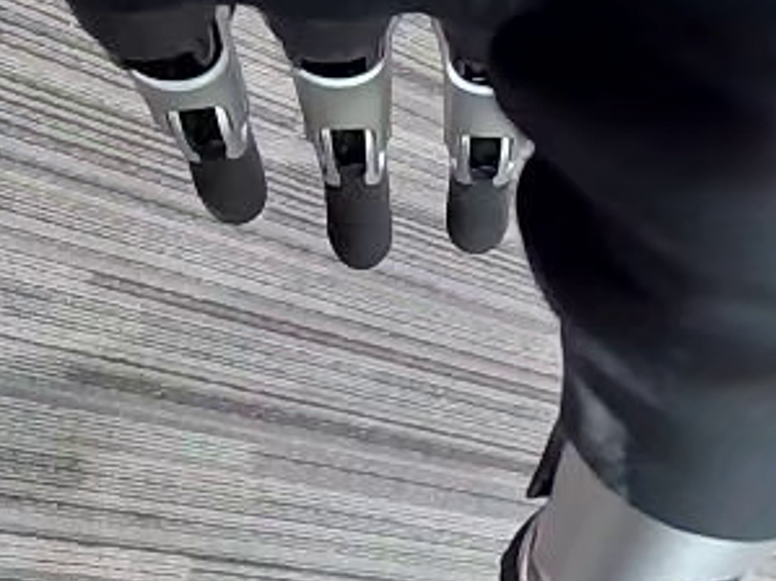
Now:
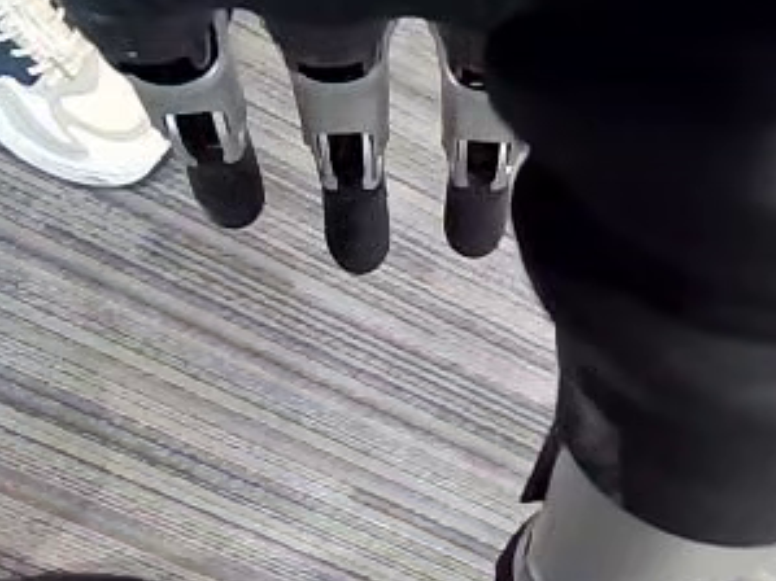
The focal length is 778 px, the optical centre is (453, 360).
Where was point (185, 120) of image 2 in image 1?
on the gripper
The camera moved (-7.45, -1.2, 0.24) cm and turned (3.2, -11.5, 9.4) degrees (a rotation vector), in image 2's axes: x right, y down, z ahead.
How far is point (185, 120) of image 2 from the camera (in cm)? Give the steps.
In image 1: it moves with the camera, so can't triangulate
Estimated depth ≈ 15.0 cm
